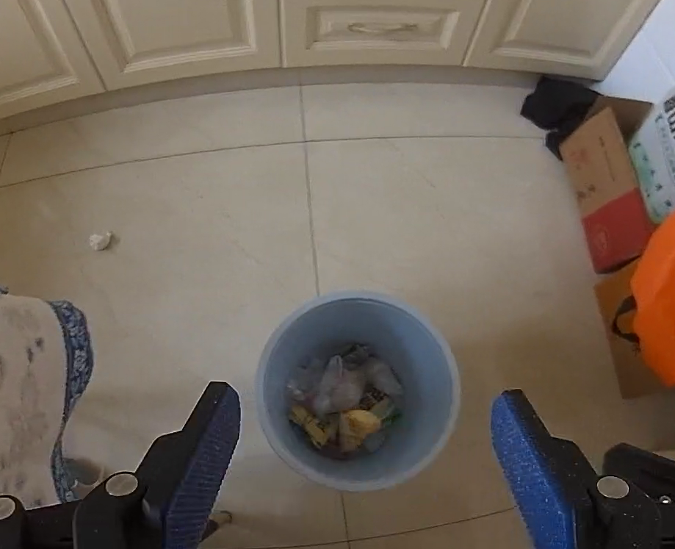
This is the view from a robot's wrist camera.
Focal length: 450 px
- Is the blue bin nearer to the point the photo was taken from than the spot at pixel (568,120)?
- yes
- How far off is the spot at pixel (373,212) from whoever took this picture? Don't use digits.
- eighty-nine centimetres
- Can you tell how far the spot at pixel (42,286) is from the camera? Don't use digits.
- eighty-one centimetres
